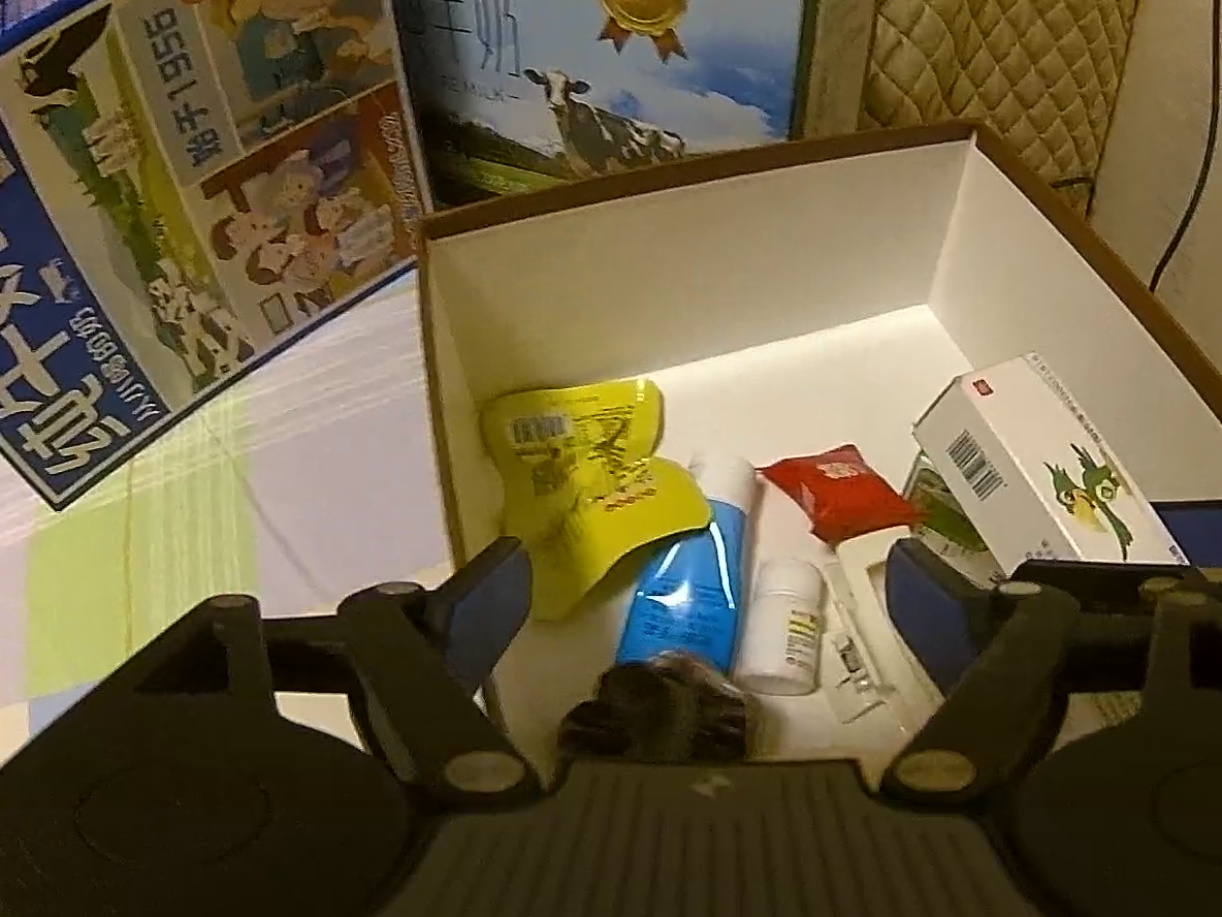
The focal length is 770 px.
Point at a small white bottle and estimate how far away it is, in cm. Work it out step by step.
Pixel: (786, 623)
Endpoints: (745, 624), (823, 630)
Span in pixels = √((823 − 745)² + (630 − 624)²) = 78 px
Physical span ≈ 2.8 cm
Distance = focal length × physical span / span in pixels = 770 × 2.8 / 78 = 27.6 cm
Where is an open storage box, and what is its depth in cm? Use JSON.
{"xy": [679, 287], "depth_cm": 33.3}
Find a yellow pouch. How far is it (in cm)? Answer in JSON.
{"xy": [590, 483], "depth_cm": 30.0}
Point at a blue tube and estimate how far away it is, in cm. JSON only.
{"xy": [695, 588], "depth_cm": 27.9}
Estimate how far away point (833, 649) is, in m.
0.269
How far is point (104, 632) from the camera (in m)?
0.258
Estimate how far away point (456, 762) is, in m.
0.061
